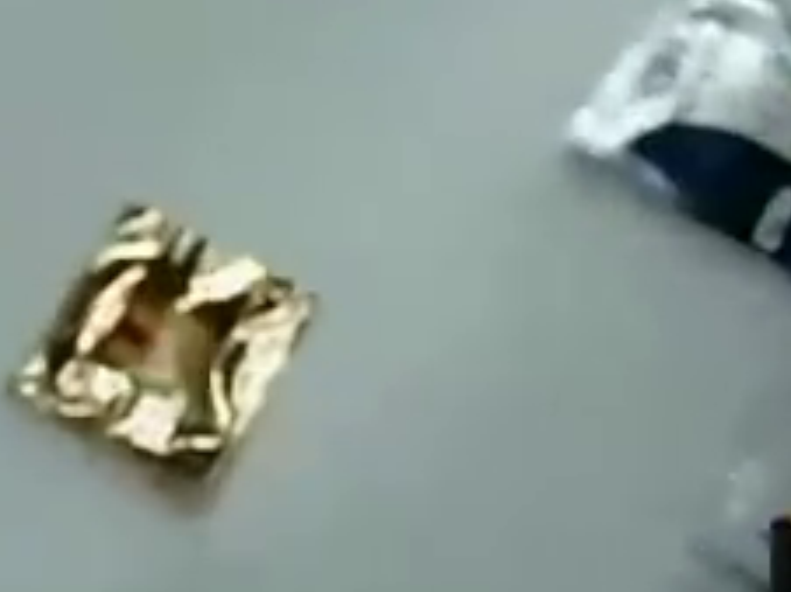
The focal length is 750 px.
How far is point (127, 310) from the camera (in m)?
0.19
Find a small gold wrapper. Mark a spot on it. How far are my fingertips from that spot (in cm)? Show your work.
Where the fingertips would meet: at (322, 500), depth ≈ 12.4 cm
Small gold wrapper: at (169, 341), depth ≈ 18.5 cm
Ahead = object depth - fingertip depth = 18.5 - 12.4 = 6.1 cm
Right of the fingertips ≈ -4.0 cm
Down from the fingertips ≈ -1.8 cm
Total distance = sqrt(ahead^2 + right^2 + down^2) = sqrt(6.1^2 + (-4.0)^2 + (-1.8)^2) = 7.5 cm
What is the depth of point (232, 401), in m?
0.18
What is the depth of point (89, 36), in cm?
24.2
